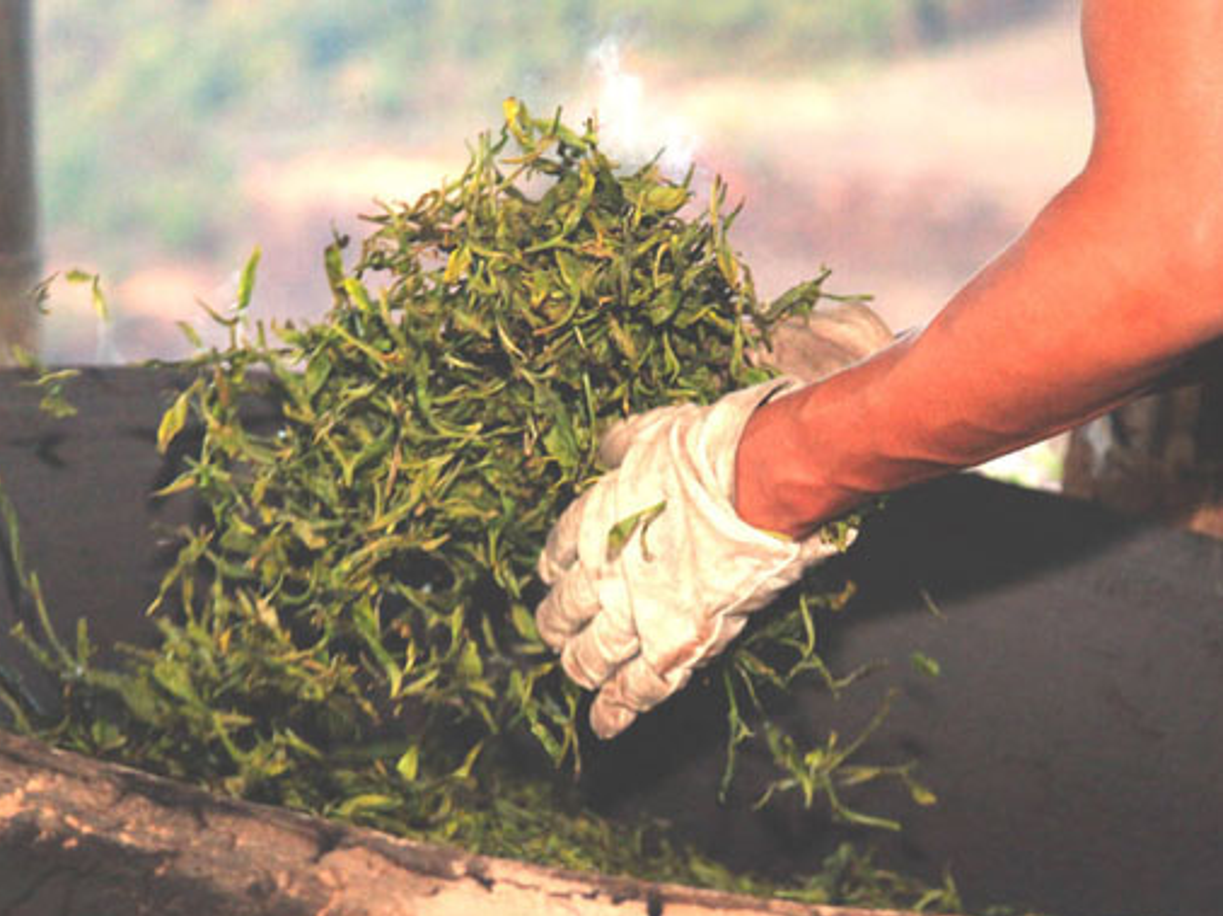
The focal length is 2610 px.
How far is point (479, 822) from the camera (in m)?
1.458
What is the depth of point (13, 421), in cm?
152.1
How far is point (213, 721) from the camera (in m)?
1.271
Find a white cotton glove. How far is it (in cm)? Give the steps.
Position in the image: (661, 559)
Opposite edges: (593, 728), (740, 390)
Span in the image = √((740 - 593)² + (728 - 390)²) = 369 px
Real span ≈ 17.0 cm
Depth = focal length × real span / span in the image = 2610 × 17.0 / 369 = 120.2 cm
